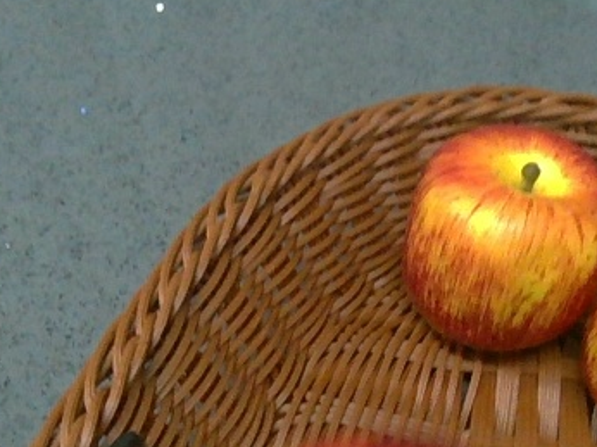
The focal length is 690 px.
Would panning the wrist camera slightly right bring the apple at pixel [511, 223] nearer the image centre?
yes

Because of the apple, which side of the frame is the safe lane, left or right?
left

